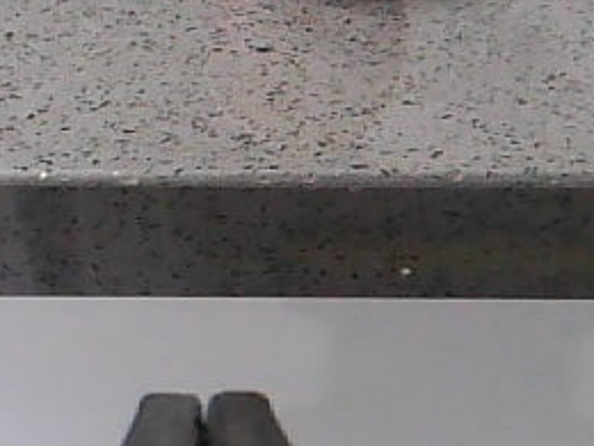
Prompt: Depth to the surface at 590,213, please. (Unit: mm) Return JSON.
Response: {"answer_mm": 293}

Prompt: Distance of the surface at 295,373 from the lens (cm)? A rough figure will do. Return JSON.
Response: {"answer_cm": 32}

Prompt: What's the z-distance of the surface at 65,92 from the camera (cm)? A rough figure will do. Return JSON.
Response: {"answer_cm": 31}

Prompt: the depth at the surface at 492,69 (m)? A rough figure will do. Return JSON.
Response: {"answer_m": 0.33}

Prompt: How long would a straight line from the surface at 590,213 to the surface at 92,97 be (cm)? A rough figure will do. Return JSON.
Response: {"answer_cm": 14}

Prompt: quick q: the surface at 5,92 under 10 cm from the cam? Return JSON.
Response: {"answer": false}

